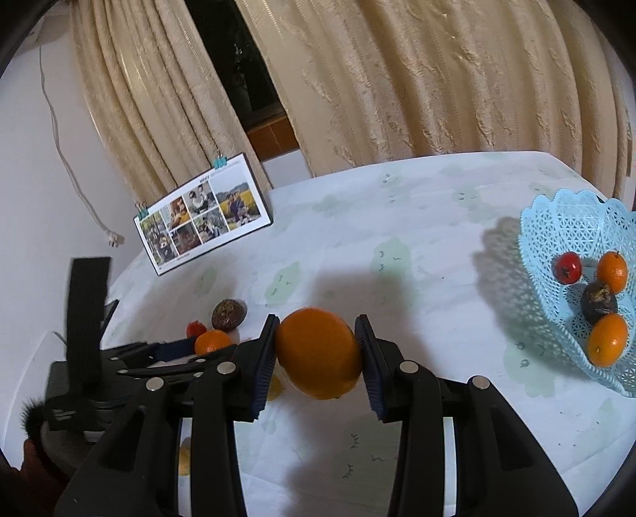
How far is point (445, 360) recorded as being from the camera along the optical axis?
14.6 cm

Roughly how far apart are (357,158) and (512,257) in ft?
1.82

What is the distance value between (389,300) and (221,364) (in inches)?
6.54

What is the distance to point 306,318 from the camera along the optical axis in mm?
108

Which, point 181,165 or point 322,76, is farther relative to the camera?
point 181,165

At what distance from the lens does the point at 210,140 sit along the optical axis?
2.068 feet

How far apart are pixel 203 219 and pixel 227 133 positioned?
0.36 m

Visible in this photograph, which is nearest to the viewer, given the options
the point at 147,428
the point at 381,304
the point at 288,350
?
the point at 147,428

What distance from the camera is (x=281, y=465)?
0.409ft

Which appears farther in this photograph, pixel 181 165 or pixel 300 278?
pixel 181 165

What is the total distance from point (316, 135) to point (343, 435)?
0.68 meters

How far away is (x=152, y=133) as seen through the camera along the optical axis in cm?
64.2

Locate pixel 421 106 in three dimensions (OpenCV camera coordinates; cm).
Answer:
(25.1, -36.3, 45.1)

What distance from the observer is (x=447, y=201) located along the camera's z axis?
293 millimetres

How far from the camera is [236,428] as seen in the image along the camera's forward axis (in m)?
0.16

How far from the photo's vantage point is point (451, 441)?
0.333 feet

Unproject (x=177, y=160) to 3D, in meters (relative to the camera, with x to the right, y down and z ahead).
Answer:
(-0.478, -0.352, 0.705)

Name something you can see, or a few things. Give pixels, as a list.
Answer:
- red fruit (569, 267)
- dark fruit (598, 302)
- light blue lattice basket (557, 223)
